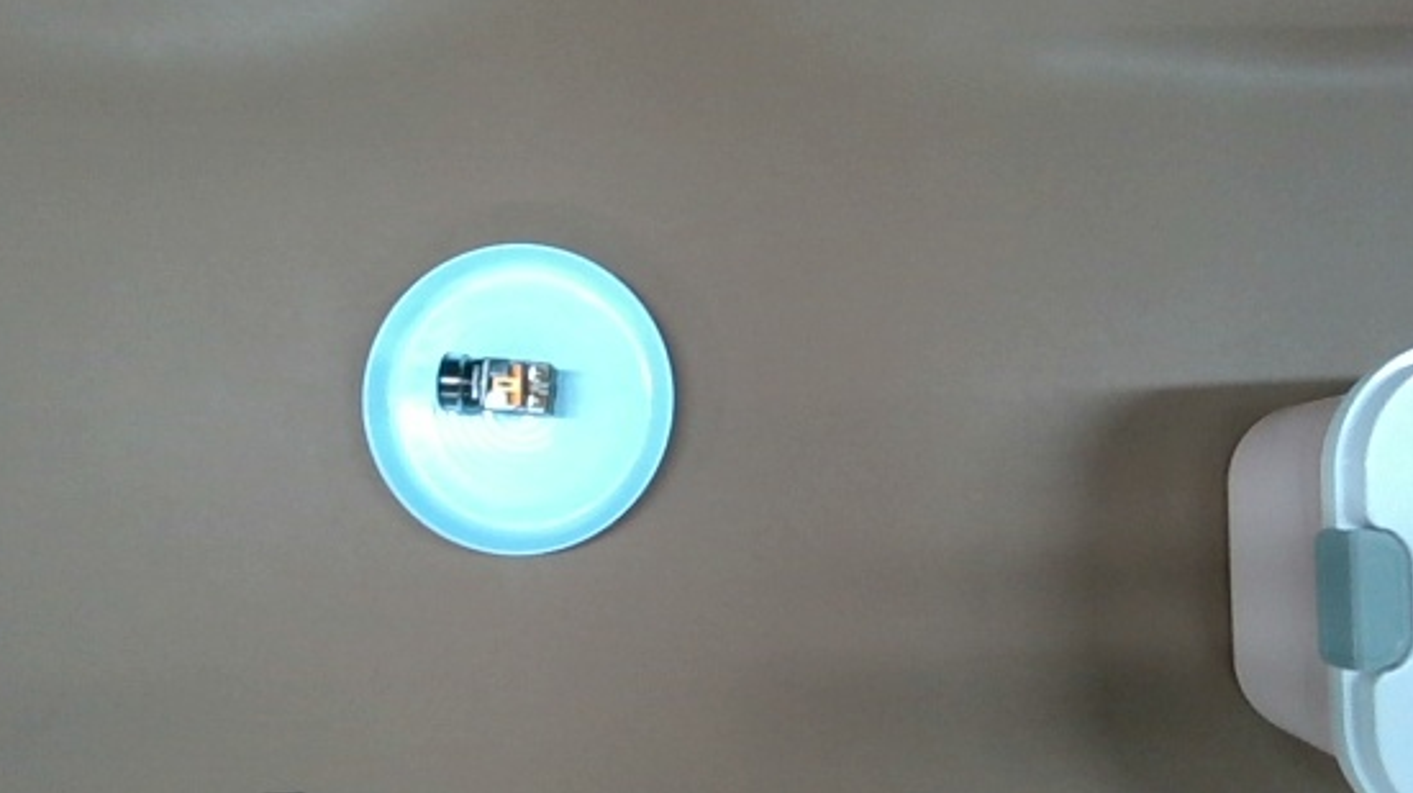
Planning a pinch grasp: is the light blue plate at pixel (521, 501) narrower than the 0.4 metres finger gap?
Yes.
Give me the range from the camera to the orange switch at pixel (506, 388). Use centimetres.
57.4 centimetres or so.
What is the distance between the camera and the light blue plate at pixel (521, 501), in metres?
0.608 metres, roughly.
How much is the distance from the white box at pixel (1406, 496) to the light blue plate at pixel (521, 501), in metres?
Approximately 0.455 metres.
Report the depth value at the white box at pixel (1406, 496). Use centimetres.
It's 45.1 centimetres away.
